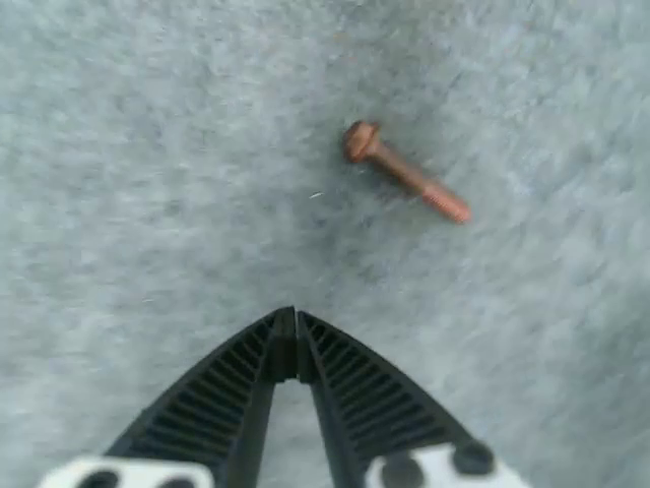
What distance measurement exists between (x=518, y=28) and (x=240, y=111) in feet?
0.492

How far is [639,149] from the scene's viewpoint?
26.1 centimetres

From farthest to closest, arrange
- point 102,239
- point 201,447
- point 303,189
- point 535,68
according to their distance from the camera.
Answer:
point 535,68 → point 303,189 → point 102,239 → point 201,447

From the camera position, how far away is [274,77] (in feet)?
0.680

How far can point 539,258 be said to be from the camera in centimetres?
25.0

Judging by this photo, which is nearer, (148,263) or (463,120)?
(148,263)

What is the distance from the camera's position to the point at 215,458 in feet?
0.256

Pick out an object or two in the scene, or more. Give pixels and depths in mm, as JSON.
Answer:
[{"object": "bolt", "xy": [405, 171], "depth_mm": 215}]

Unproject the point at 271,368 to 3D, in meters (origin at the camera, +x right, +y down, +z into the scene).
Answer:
(-0.012, 0.030, 0.110)

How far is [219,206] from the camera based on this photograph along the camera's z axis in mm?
205

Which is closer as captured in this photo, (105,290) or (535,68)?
(105,290)

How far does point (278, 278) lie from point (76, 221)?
0.088 m

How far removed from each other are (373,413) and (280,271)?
0.429 ft

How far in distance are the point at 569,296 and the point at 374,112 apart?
15.0 cm

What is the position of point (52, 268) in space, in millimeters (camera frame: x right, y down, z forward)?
(-112, 10, 190)

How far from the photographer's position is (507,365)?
25.1 centimetres

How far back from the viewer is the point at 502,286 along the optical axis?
0.805 feet

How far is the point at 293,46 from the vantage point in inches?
8.21
